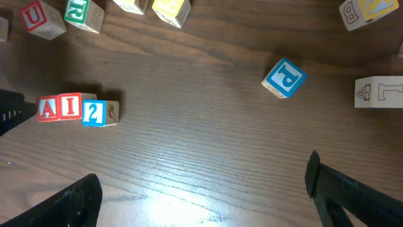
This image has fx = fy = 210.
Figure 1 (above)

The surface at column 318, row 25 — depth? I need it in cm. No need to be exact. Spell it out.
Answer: Twenty-three centimetres.
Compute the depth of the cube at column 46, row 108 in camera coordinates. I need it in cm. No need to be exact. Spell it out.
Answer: Twenty-four centimetres.
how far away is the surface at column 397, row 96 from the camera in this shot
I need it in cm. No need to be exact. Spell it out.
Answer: Nineteen centimetres.
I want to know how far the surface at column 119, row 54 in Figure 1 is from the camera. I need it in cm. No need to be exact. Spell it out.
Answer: Twenty-six centimetres.
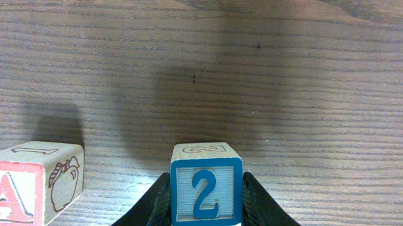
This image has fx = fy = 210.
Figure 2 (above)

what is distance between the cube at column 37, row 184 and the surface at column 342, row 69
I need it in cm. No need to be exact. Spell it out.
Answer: Sixteen centimetres.
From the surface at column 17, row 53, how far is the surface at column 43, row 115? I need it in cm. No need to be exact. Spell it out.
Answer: Three centimetres.
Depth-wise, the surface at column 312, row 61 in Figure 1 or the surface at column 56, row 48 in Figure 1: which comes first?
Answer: The surface at column 312, row 61 in Figure 1.
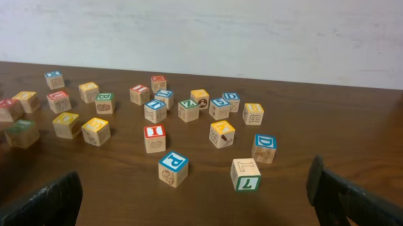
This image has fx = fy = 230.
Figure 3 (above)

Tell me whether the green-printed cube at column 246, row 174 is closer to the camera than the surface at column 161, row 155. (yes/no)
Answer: Yes.
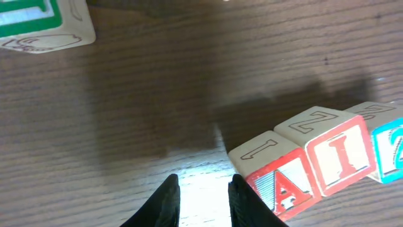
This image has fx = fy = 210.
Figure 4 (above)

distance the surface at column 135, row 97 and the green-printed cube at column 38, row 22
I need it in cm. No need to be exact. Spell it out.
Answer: Five centimetres.
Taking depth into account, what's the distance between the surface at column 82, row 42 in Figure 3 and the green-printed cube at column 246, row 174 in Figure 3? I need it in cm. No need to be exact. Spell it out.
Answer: Fifty-four centimetres.
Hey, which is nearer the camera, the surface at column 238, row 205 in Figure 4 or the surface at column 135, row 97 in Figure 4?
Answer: The surface at column 238, row 205 in Figure 4.
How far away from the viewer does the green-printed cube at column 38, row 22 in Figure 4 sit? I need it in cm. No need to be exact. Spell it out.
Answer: Seven centimetres.
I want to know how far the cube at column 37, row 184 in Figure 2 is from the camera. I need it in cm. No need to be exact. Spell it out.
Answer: Eight centimetres.
